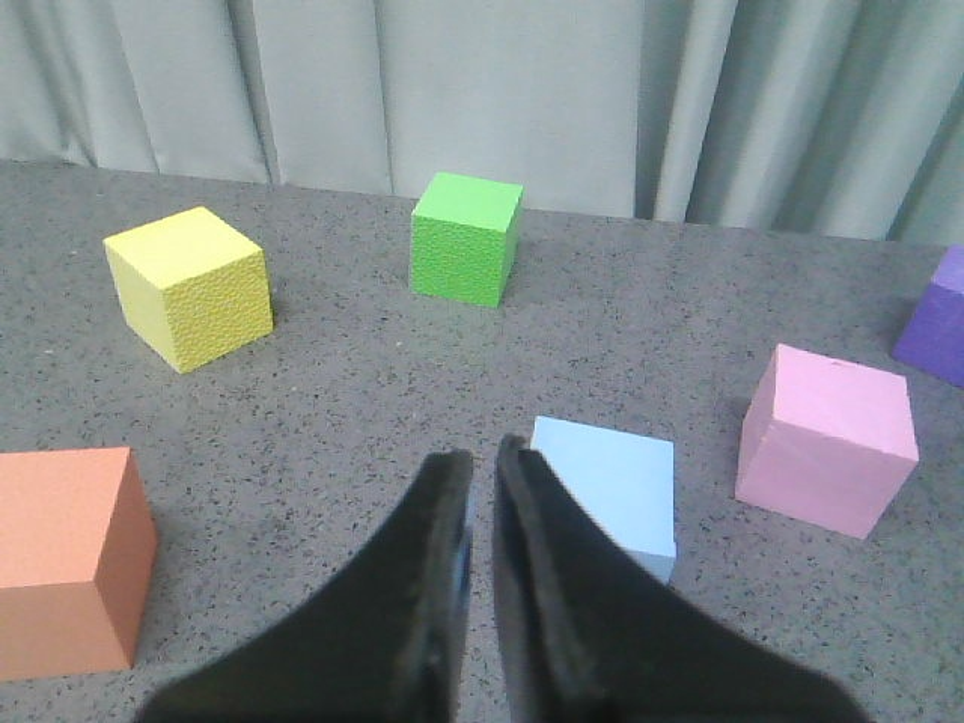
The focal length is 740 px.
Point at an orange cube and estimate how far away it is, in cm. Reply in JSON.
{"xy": [79, 538], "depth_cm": 26.1}
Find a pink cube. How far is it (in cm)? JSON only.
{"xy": [829, 445], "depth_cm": 33.6}
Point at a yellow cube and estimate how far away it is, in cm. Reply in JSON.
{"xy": [189, 274], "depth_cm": 38.8}
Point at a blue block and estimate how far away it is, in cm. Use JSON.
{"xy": [618, 473], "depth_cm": 30.6}
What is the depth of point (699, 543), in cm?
35.4
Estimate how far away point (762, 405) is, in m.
0.38
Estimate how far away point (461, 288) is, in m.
0.48
